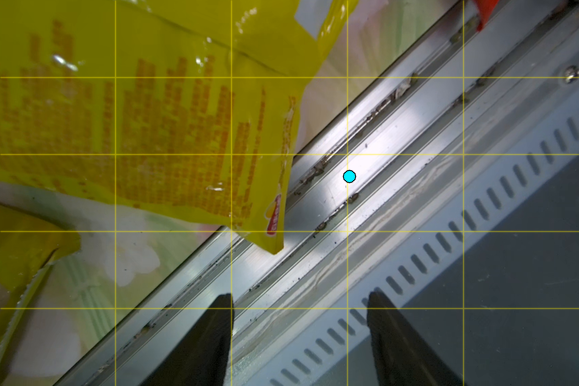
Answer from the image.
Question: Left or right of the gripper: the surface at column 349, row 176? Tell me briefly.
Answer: I'd say right.

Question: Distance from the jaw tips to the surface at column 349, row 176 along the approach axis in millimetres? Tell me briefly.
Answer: 71 mm or so.

